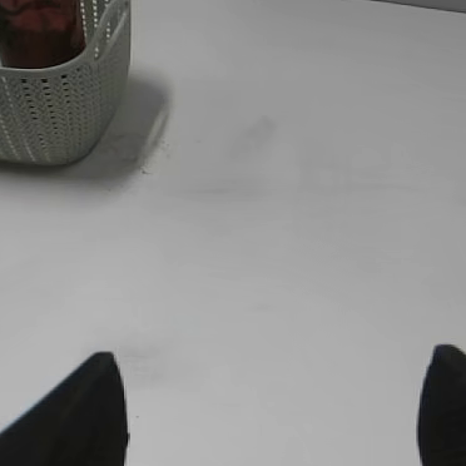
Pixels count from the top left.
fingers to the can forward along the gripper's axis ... 308 mm
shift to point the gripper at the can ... 140 mm left / 54 mm up
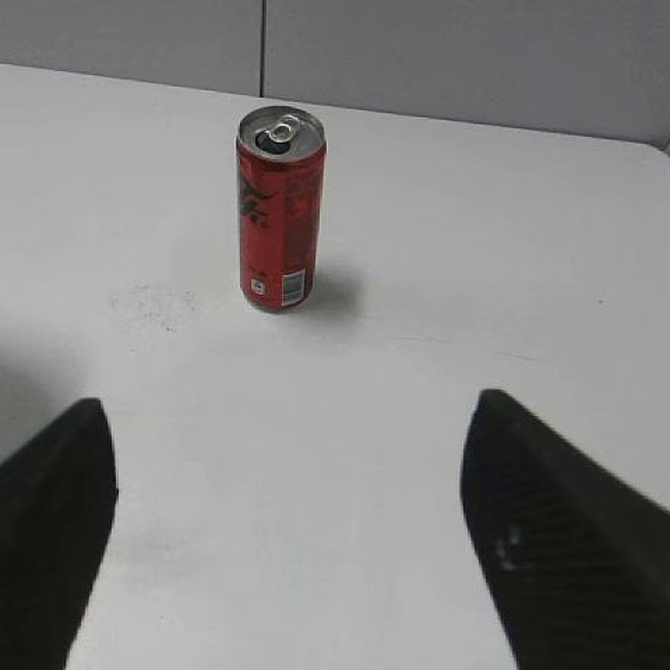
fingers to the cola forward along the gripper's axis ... 310 mm
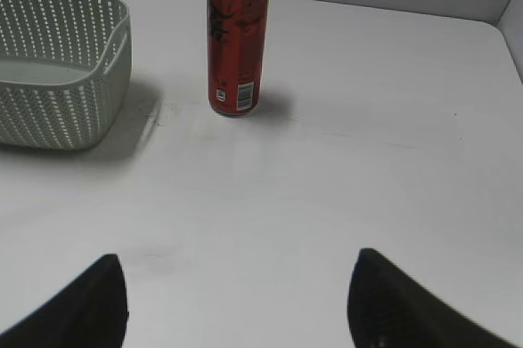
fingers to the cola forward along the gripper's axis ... 323 mm
